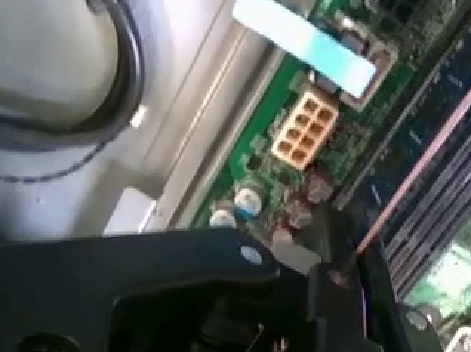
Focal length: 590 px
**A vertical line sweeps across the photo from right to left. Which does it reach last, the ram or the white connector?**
the white connector

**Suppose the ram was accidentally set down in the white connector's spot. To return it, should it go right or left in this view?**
right

